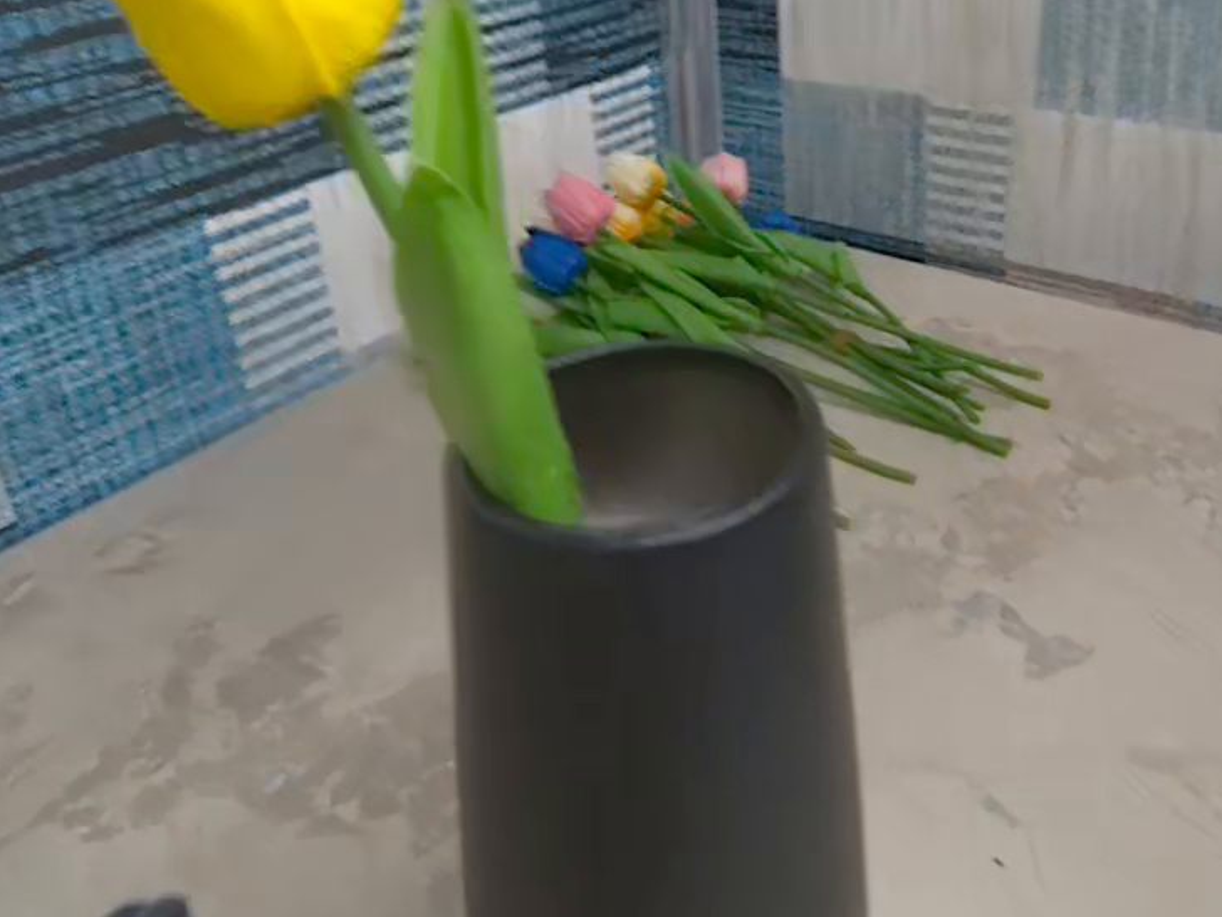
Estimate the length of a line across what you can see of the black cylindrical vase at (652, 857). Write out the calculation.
Actual size ≈ 7.8 cm
Edges: (464, 869), (861, 844)
Size in pixels = sqrt((861 - 464)^2 + (869 - 844)^2) = 398 px
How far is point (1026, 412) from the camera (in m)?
0.632
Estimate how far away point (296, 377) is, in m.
0.730
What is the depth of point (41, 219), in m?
0.594
